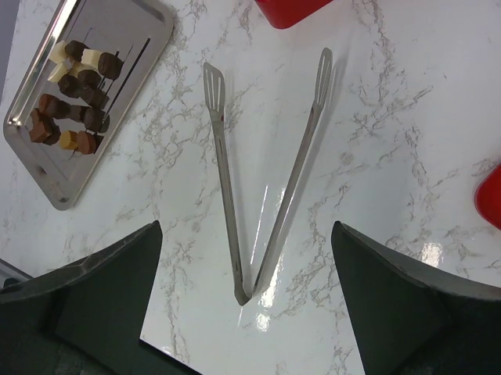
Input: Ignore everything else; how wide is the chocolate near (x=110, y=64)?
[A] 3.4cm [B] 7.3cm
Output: A
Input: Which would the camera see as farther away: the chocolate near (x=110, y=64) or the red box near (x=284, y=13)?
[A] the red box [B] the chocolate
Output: B
